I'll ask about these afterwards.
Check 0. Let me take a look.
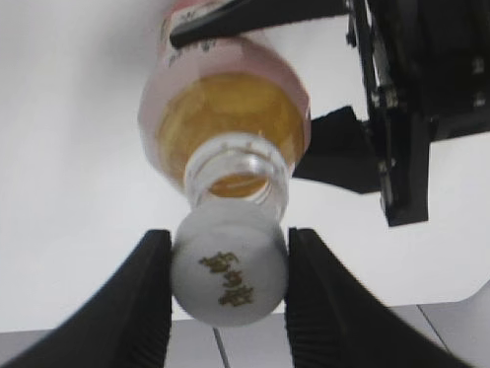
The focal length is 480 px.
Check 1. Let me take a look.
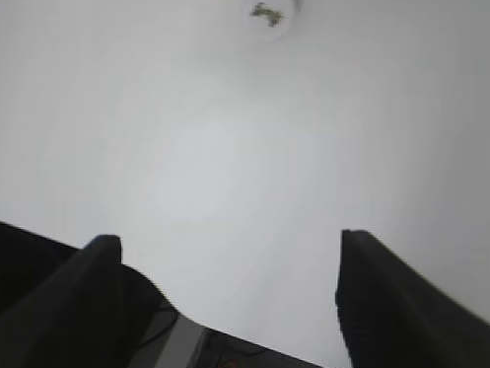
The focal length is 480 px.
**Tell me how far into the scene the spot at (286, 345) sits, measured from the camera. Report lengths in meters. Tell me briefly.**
The spot at (286, 345) appears at a camera distance of 0.328m.

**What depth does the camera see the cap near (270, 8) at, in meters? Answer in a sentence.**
In this image, the depth of the cap near (270, 8) is roughly 0.241m.

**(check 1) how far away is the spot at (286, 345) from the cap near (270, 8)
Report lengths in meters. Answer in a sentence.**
The actual distance between the cap near (270, 8) and the spot at (286, 345) is close to 0.215m.

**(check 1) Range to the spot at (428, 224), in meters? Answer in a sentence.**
The distance from the camera to the spot at (428, 224) is 0.286m.

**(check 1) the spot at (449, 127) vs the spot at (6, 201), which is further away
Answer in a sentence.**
Looking at the spot at (449, 127) and the spot at (6, 201), the one further back is the spot at (6, 201).

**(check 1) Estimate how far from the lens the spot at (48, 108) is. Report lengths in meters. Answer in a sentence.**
From where the picture was taken, the spot at (48, 108) is about 0.284m away.

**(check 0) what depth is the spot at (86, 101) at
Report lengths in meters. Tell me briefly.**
The depth of the spot at (86, 101) is 0.321m.

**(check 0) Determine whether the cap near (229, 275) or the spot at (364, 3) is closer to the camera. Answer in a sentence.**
Comparing the cap near (229, 275) and the spot at (364, 3), the smaller distance from the camera belongs to the cap near (229, 275).

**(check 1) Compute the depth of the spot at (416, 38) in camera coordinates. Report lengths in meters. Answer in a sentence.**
Relative to the camera, the spot at (416, 38) sits at a depth of 0.250m.

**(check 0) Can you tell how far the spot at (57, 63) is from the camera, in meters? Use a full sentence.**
The distance between the camera and the spot at (57, 63) comes out to 0.297m.

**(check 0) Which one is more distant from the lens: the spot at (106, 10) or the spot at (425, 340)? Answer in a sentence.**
Comparing how far the spot at (106, 10) and the spot at (425, 340) are from the camera, the farther is the spot at (106, 10).

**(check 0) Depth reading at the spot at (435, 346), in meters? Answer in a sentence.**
The camera sees the spot at (435, 346) at a depth of 0.074m.

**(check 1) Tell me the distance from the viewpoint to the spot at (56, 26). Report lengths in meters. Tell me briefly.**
The spot at (56, 26) appears at a camera distance of 0.266m.

